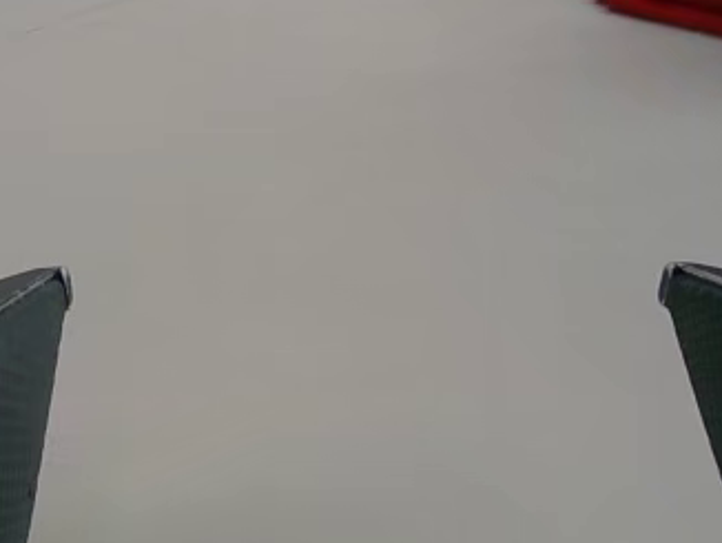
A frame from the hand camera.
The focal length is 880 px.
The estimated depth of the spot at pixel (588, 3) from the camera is 43.3cm.
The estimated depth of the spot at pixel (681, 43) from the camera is 39.7cm.
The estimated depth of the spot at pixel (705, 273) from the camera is 10.0cm.
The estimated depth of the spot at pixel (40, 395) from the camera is 9.0cm.
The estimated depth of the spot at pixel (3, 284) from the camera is 9.0cm.
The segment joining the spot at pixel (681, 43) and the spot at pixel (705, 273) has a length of 33.1cm.
